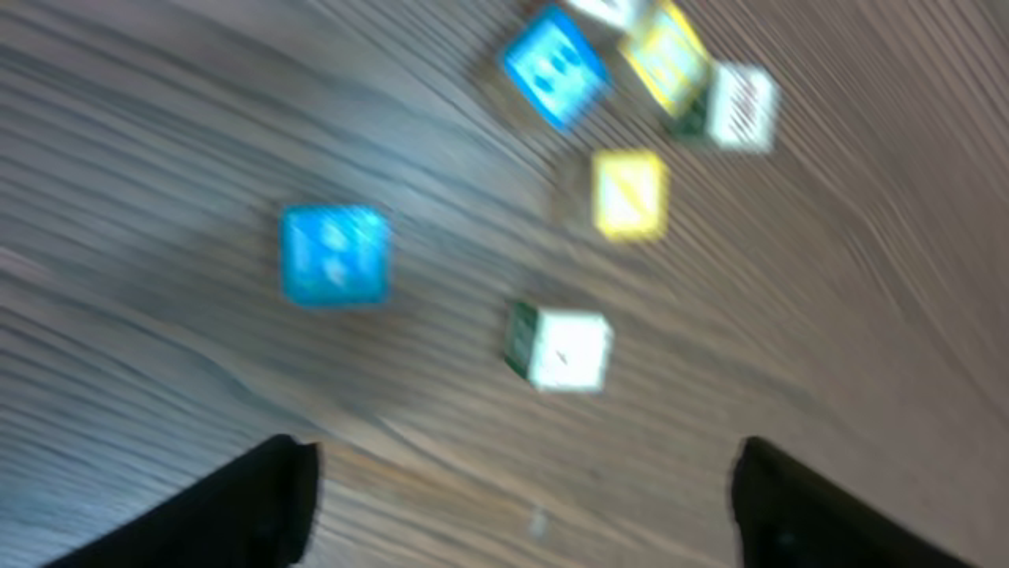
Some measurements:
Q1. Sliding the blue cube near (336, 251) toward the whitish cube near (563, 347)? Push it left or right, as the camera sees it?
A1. right

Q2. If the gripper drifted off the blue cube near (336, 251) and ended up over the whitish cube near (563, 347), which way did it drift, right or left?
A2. right

